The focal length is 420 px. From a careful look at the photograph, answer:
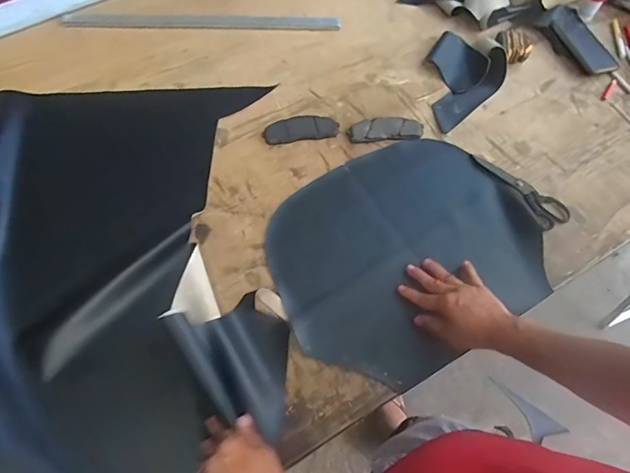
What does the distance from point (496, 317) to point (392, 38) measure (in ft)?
2.273

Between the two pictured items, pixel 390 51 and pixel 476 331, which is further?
pixel 390 51

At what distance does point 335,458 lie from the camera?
1338 millimetres

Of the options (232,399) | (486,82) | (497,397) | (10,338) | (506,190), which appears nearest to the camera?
(232,399)

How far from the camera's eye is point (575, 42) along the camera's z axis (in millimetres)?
899

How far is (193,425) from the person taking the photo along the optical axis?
589mm

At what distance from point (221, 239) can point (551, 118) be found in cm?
69.1

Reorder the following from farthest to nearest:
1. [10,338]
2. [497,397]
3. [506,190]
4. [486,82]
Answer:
[497,397] > [486,82] > [506,190] > [10,338]

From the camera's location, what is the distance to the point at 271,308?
65.3 cm

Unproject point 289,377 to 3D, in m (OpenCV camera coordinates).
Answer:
(-0.038, 0.209, 0.616)

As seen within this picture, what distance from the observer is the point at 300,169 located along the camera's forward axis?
0.786 m

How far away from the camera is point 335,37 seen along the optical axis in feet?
3.184

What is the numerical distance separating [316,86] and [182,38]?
1.069 feet

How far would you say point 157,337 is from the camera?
619 millimetres

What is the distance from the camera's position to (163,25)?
958mm

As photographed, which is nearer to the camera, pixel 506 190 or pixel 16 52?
pixel 506 190

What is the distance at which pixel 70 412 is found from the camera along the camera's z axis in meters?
0.563

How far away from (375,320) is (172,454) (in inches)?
13.58

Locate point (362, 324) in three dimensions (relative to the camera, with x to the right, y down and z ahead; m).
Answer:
(0.074, 0.137, 0.650)

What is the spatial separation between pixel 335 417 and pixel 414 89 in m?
0.668

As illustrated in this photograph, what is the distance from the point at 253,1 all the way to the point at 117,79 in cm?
42.4

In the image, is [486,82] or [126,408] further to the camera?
[486,82]

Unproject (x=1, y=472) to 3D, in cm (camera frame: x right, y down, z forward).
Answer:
(-39.2, 29.5, 51.9)
